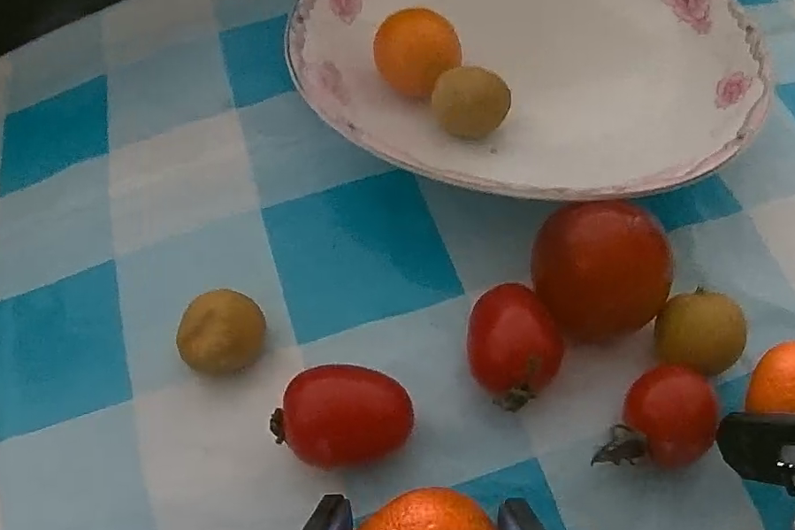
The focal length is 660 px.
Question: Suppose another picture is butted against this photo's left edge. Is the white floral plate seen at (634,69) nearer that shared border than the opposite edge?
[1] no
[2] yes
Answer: 1

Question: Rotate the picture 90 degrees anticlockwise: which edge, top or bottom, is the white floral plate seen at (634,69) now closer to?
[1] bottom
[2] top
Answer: 2

